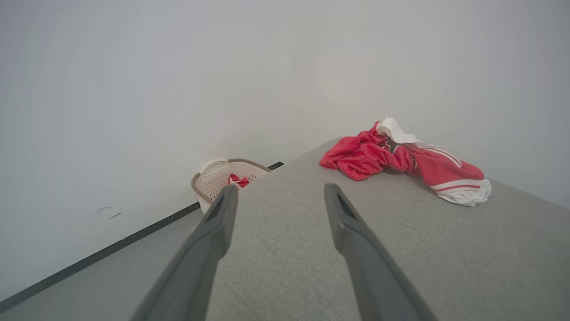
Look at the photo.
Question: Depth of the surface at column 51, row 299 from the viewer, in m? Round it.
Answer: 0.50m or so.

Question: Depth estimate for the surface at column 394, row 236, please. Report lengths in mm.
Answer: 283mm, roughly.

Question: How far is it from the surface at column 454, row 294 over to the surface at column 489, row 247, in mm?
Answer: Approximately 100mm.

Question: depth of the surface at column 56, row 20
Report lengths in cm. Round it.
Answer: The camera is 37cm from the surface at column 56, row 20.

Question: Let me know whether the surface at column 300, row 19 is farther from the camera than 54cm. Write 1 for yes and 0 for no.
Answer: 1

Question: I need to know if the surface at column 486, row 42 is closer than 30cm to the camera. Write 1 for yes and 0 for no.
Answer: 0

